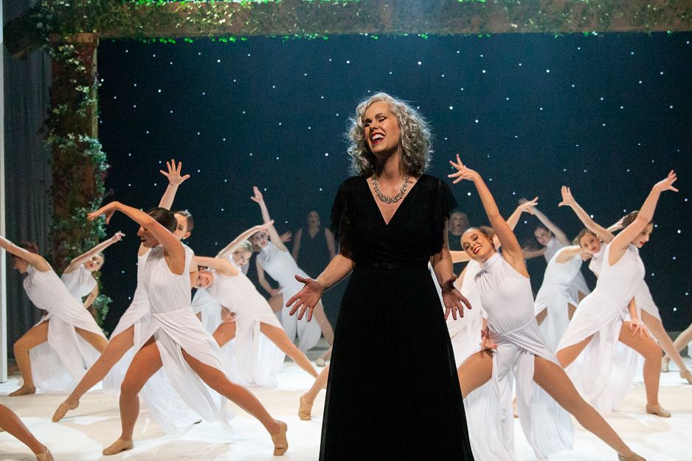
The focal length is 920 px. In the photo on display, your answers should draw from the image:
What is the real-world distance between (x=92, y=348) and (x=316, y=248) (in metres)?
4.22

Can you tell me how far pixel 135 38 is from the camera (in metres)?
10.0

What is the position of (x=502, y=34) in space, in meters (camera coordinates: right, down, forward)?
(1.93, -2.42, 11.27)

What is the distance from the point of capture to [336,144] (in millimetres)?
11490

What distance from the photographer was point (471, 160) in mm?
11510

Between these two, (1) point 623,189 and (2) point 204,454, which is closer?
(2) point 204,454

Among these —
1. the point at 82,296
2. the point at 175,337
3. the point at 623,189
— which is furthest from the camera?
the point at 623,189

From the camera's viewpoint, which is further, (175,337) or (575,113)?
(575,113)

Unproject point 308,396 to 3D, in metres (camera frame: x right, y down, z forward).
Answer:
(-0.27, 1.20, 6.64)

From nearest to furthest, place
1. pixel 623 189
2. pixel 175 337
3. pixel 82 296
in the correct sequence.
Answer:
pixel 175 337, pixel 82 296, pixel 623 189

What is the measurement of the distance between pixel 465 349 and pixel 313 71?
20.7 ft

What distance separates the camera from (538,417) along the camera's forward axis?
16.8 ft

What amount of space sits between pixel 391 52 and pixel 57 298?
18.2ft

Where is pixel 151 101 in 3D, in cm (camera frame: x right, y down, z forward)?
(-241, -160, 1152)

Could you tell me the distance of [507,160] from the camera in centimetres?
1140

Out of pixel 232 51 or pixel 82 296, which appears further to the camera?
pixel 232 51

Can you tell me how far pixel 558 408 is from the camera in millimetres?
5174

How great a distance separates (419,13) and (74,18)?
360cm

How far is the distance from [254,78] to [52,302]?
190 inches

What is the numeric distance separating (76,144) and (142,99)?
6.52ft

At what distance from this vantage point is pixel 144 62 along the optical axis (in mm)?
11514

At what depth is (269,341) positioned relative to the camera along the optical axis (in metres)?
8.29

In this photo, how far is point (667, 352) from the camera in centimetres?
784
